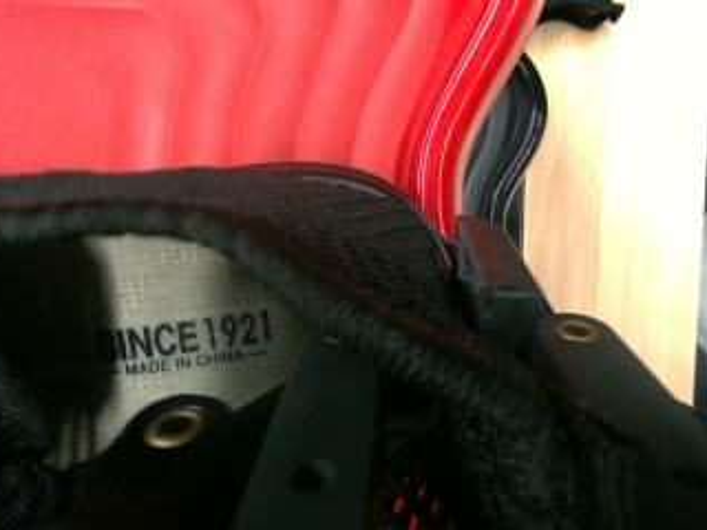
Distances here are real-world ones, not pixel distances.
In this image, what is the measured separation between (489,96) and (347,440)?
131 millimetres

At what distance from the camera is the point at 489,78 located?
5.96 inches

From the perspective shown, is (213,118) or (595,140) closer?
(213,118)

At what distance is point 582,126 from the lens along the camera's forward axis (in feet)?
1.361

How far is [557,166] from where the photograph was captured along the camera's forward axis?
424 millimetres

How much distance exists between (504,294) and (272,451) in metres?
0.047

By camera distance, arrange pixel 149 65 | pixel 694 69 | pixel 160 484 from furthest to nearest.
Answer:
pixel 694 69 > pixel 149 65 > pixel 160 484

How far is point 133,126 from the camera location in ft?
0.490

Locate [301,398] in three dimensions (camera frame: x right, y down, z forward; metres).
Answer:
(-0.007, 0.019, 0.069)

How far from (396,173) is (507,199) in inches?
8.34

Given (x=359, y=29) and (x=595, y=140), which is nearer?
(x=359, y=29)

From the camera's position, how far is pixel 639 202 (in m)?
0.400

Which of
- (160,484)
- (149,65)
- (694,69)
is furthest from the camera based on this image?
(694,69)

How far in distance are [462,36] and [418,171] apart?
0.045 meters

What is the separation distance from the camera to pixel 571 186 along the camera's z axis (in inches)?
16.56

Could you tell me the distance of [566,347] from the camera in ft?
0.241

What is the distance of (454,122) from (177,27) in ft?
0.289

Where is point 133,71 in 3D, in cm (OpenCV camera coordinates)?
(-6.4, -5.7, 14.7)

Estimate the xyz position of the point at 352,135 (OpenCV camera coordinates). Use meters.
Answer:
(0.000, -0.042, 0.157)

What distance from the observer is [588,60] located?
1.345 feet

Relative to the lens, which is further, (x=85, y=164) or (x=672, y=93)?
(x=672, y=93)

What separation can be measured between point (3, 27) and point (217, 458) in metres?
0.142

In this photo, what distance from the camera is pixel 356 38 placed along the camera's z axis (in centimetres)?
15.4
